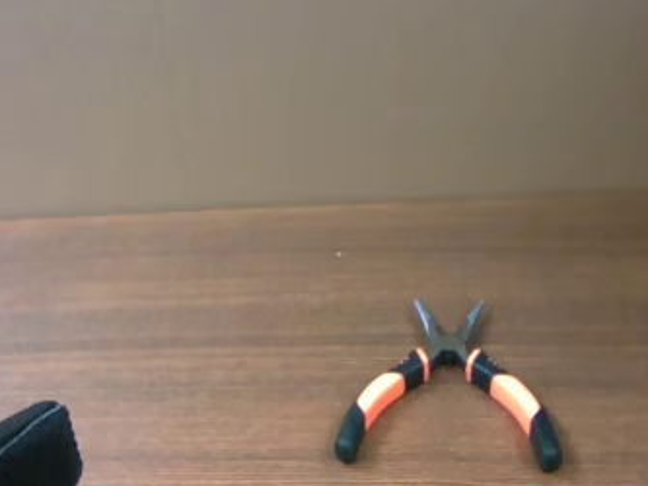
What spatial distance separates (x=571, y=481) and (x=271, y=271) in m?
0.293

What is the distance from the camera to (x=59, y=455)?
0.096 meters

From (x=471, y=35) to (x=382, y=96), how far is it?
0.323 feet

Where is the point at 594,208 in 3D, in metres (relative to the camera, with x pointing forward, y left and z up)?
(0.573, -0.255, 0.032)

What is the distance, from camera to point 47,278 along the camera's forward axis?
22.08 inches

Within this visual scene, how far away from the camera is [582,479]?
0.314 meters

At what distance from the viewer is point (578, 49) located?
0.542 m

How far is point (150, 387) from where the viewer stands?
41.8cm

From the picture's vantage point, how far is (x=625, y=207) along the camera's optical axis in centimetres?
57.1

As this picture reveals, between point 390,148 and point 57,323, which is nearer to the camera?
point 57,323

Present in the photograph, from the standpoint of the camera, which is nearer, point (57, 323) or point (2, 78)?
point (57, 323)

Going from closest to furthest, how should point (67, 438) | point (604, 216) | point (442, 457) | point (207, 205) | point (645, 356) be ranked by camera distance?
point (67, 438), point (442, 457), point (645, 356), point (604, 216), point (207, 205)

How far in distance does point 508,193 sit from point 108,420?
1.365ft

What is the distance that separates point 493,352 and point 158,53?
1.326ft

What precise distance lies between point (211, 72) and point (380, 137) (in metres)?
0.170

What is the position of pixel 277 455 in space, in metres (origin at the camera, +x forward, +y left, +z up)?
(0.353, 0.024, -0.115)

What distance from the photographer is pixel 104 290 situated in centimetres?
53.4

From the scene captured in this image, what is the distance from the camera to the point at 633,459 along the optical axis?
0.319 metres

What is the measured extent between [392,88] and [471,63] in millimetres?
77

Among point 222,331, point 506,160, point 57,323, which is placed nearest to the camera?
point 222,331

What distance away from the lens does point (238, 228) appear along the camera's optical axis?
60.9 cm

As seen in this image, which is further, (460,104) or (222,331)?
(460,104)

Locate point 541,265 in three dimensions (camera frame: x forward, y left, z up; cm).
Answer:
(49.6, -17.6, -1.8)
